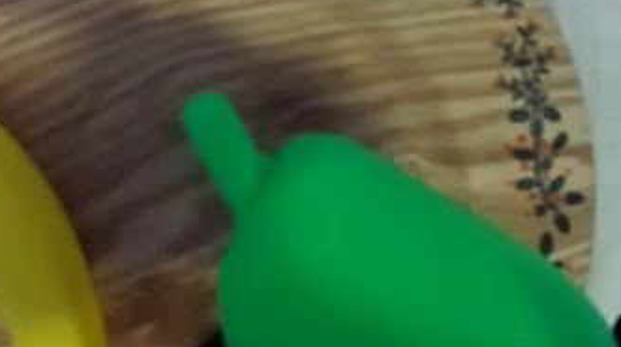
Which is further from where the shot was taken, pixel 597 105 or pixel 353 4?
pixel 597 105

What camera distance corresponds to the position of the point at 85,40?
22.9 cm

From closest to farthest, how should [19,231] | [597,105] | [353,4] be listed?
1. [19,231]
2. [353,4]
3. [597,105]

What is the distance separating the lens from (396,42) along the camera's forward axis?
0.252 metres

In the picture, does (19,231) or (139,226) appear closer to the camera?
(19,231)

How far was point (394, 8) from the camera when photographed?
248 mm

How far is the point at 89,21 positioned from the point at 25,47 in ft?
0.076

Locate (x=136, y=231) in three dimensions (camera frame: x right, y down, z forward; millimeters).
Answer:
(-62, 20, 250)

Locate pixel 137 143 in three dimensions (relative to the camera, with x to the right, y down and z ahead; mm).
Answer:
(-59, -10, 243)

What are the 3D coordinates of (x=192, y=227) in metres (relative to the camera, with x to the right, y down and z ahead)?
(-0.042, 0.019, 0.255)

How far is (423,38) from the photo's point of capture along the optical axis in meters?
0.253

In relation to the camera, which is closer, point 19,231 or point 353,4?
point 19,231

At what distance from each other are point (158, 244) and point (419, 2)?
125mm

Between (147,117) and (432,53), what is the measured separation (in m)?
0.102

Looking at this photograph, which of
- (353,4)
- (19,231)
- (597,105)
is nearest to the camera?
(19,231)

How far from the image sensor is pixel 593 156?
11.12 inches

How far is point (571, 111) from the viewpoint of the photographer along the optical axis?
26.9cm

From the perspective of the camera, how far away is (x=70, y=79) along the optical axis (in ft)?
0.759

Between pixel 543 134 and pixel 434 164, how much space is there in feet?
0.149

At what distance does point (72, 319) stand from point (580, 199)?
0.199 meters

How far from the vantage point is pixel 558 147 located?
273 millimetres

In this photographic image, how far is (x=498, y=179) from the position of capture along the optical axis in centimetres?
27.3

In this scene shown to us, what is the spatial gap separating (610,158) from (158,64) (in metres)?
0.183
